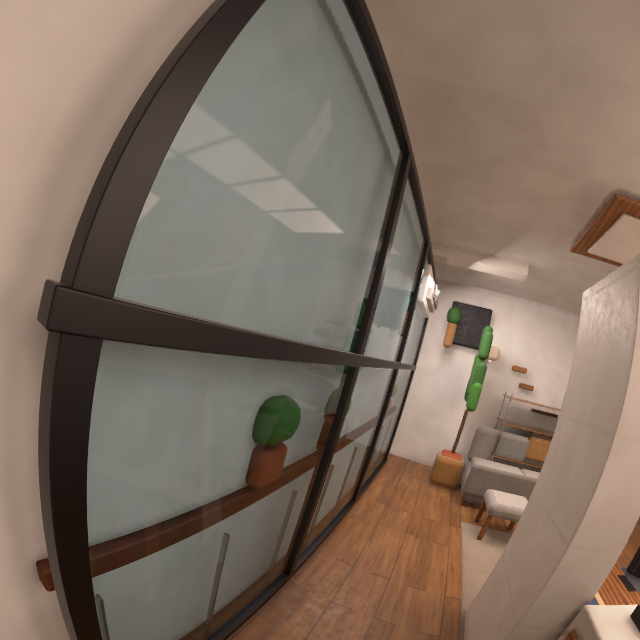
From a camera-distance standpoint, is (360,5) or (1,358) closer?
(1,358)

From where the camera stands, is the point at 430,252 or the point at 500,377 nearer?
the point at 430,252

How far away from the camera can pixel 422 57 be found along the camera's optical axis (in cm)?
111.6

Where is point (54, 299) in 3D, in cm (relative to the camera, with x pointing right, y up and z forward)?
(-32.3, 2.5, 29.3)

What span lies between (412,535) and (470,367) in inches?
113.48

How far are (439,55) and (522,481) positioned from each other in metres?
3.998

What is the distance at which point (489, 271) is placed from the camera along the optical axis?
3.381 meters

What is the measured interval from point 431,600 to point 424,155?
305.4 centimetres

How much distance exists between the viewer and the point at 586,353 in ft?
3.976

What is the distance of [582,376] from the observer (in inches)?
47.19

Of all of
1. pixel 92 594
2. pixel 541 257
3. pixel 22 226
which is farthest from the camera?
pixel 541 257

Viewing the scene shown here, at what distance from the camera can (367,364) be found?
1.685 m

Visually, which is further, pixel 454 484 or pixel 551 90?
pixel 454 484

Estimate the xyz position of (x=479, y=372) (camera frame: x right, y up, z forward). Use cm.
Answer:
(188.9, -62.2, 341.9)

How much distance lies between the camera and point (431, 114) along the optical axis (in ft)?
4.978

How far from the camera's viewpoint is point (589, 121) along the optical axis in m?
0.989

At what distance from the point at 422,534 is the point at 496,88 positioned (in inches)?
131.99

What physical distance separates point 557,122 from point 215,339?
1903mm

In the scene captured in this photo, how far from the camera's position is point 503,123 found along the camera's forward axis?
1.345 m

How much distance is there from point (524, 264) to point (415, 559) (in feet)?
10.398

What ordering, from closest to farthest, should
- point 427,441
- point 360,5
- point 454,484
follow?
point 360,5
point 454,484
point 427,441

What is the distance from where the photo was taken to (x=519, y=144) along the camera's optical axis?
4.747ft

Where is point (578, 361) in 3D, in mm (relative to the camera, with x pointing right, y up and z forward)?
(1374, -221, 1295)
